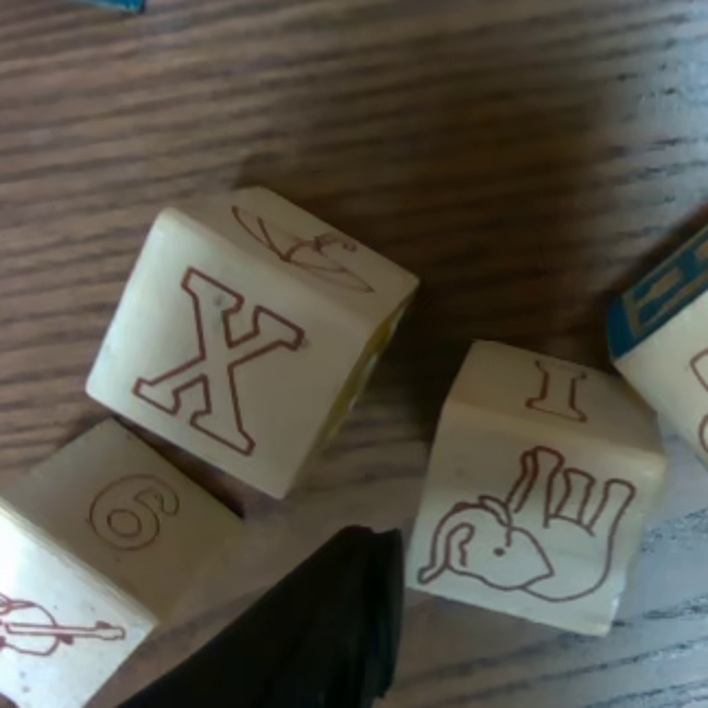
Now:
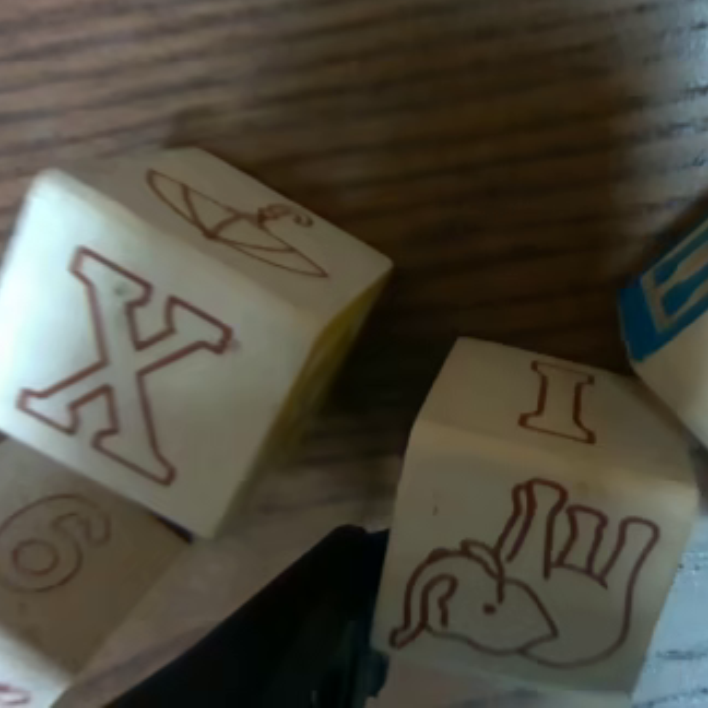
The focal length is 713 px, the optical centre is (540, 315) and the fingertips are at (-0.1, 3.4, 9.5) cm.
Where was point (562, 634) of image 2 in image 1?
[557, 573]
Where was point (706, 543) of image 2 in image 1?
[681, 514]
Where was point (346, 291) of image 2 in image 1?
[388, 303]
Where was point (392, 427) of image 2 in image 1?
[416, 416]
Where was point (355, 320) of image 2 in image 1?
[391, 326]
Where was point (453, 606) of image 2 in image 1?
[470, 549]
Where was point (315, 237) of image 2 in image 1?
[360, 259]
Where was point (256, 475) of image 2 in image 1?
[317, 448]
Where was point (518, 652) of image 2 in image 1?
[521, 588]
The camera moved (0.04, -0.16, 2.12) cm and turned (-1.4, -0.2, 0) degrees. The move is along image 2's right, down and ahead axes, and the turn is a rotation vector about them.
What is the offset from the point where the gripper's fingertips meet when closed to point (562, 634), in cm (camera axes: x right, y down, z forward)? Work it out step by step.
In image 1: (557, 573)
Lens distortion: small
With the camera's turn undone = (557, 573) rotated by (1.4, 0.2, 0) degrees = (559, 553)
Shift in y = 553 - 634 = -81 px
Pixels from centre = 553 - 315 = 238 px
Depth = (focal length · move down - pixels from centre · move ahead) / shift = (713 · (-0.16) - 238 · 2.12) / (-81) = (-114.08 - 504.56) / (-81) = -618.64 / (-81) = 7.6 cm
Right of the camera = (x - centre x) · depth / focal length = (562 - 540) · 7.6 / 713 = 0.2 cm
Down from the camera = (y - centre y) · depth / focal length = (634 - 315) · 7.6 / 713 = 3.4 cm
From the fingertips = (right, down, depth) - fingertips = (0.2, 3.4, 7.6) - (-0.1, 3.4, 9.5) = (0.3, 0.0, -1.9) cm
Between the fingers? yes
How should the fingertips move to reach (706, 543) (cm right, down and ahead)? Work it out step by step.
In image 1: (681, 514)
Lens distortion: small
With the camera's turn undone = (681, 514) rotated by (1.4, 0.2, 0) degrees = (683, 495)
Shift in y = 495 - 543 = -48 px
Pixels from centre = 495 - 315 = 180 px
Depth = (focal length · move down - pixels from centre · move ahead) / shift = (713 · (-0.16) - 180 · 2.12) / (-48) = (-114.08 - 381.6) / (-48) = -495.68 / (-48) = 10.3 cm
Right of the camera = (x - centre x) · depth / focal length = (706 - 540) · 10.3 / 713 = 2.4 cm
Down from the camera = (y - centre y) · depth / focal length = (543 - 315) · 10.3 / 713 = 3.3 cm
From the fingertips = (right, down, depth) - fingertips = (2.4, 3.3, 10.3) - (-0.1, 3.4, 9.5) = (2.5, -0.1, 0.8) cm
Between the fingers? maybe
